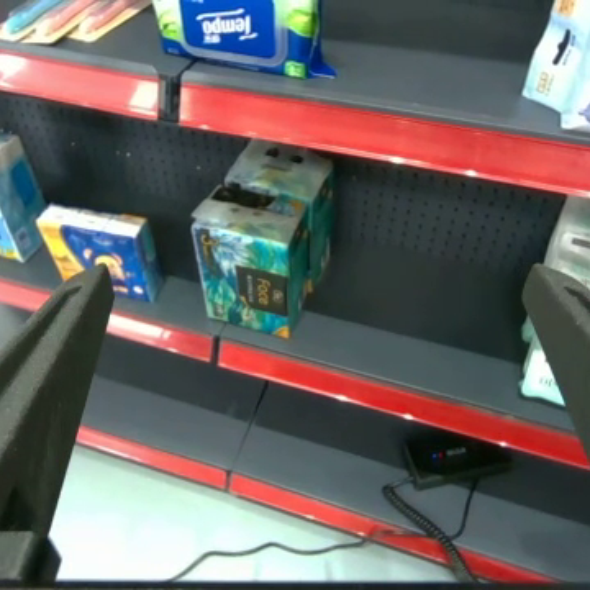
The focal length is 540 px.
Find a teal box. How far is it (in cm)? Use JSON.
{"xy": [251, 228], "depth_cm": 66.7}
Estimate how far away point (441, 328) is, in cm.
80.1
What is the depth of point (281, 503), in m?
0.988
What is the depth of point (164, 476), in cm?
108.2
